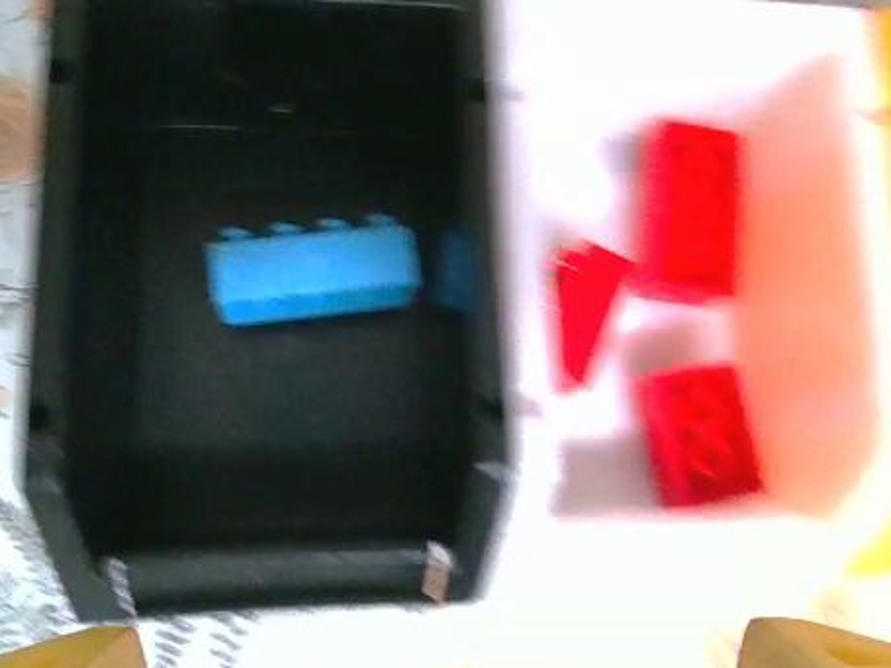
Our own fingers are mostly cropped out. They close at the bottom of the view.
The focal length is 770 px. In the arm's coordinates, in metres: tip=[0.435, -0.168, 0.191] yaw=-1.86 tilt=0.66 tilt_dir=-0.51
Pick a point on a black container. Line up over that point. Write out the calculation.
Black container: at (265, 572)
Where the gripper would land: (362, 581)
Offset right in the picture ≈ -0.028 m
Offset up in the picture ≈ 0.003 m
Picture right, in the arm's axes = (cos(yaw), sin(yaw)) = (cos(-1.86), sin(-1.86)) = (-0.285, -0.958)
Picture up, in the arm's axes = (-sin(yaw), cos(yaw)) = (0.958, -0.285)
Move = offset right × picture right + offset up × picture up = -0.028 × (-0.285, -0.958) + 0.003 × (0.958, -0.285) = (0.011, 0.026) m
Target = tip + move = (0.435, -0.168) + (0.011, 0.026) = (0.446, -0.142) m
Distance to move = √(0.011² + 0.026²) = 0.028 m
Lined up before the move (within 0.02 m)? 0.028 ≥ 0.02, so no
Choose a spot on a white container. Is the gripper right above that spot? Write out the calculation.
White container: at (813, 142)
Where the gripper would land: (362, 581)
Offset right in the picture ≈ 0.141 m
Offset up in the picture ≈ 0.134 m
Picture right, in the arm's axes = (cos(yaw), sin(yaw)) = (cos(-1.86), sin(-1.86)) = (-0.285, -0.958)
Picture up, in the arm's axes = (-sin(yaw), cos(yaw)) = (0.958, -0.285)
Move = offset right × picture right + offset up × picture up = 0.141 × (-0.285, -0.958) + 0.134 × (0.958, -0.285) = (0.088, -0.173) m
Target = tip + move = (0.435, -0.168) + (0.088, -0.173) = (0.523, -0.341) m
Distance to move = √(0.088² + (-0.173)²) = 0.194 m
Lined up (within 0.02 m)? 0.194 ≥ 0.02, so no
